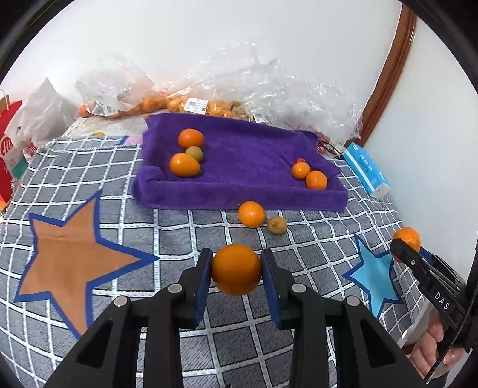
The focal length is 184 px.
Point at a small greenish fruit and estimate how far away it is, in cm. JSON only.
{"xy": [277, 224], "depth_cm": 22.1}
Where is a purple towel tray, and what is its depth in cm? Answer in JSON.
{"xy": [239, 196], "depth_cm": 22.4}
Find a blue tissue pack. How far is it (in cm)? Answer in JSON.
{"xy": [365, 169], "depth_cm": 38.9}
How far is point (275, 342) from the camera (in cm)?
13.9
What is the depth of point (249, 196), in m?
0.227
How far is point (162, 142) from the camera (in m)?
0.260
